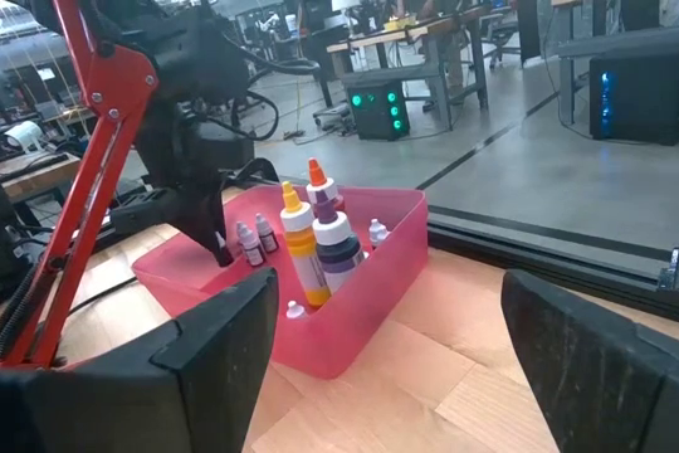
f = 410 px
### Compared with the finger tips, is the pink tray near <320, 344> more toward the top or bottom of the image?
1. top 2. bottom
2. bottom

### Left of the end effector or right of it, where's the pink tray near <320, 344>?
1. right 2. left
2. left

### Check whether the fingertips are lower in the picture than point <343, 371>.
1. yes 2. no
2. no

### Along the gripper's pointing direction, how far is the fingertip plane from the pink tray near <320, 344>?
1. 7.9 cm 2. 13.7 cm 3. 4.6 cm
2. 13.7 cm

